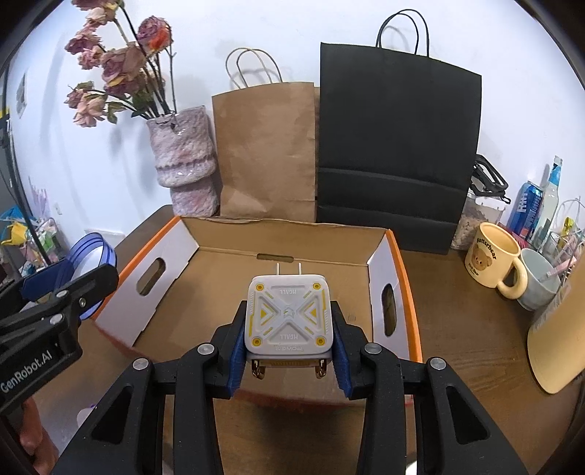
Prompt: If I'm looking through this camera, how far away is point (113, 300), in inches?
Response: The camera is 7.9 in from point (113, 300).

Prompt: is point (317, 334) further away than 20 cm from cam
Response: Nope.

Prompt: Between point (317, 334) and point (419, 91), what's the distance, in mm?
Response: Roughly 326 mm.

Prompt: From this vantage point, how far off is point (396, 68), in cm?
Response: I'd estimate 20.5 cm.

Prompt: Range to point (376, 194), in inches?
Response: It's 12.6 in away.

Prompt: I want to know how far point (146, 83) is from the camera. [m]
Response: Close to 0.246 m.

